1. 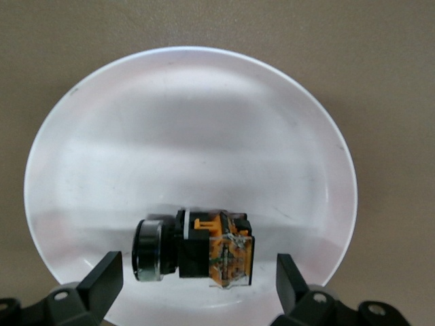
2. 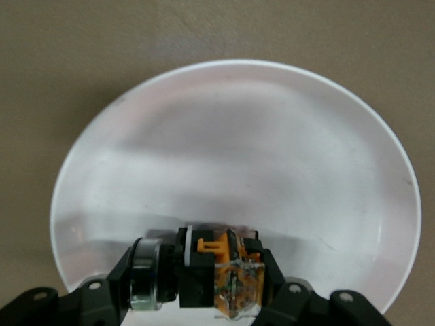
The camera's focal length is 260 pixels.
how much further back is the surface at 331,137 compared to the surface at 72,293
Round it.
That's about 2 centimetres.
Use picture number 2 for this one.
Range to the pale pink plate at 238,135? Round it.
About 13 centimetres.
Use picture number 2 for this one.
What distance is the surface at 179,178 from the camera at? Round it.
14 centimetres.
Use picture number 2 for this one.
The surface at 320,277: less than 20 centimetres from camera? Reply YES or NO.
YES.
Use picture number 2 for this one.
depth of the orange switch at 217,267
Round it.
Depth: 12 centimetres.
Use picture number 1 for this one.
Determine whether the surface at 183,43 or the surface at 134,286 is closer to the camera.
The surface at 183,43.
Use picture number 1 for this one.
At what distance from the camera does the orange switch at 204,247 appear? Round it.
It's roughly 14 centimetres from the lens.
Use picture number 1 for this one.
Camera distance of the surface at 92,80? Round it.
Roughly 12 centimetres from the viewpoint.
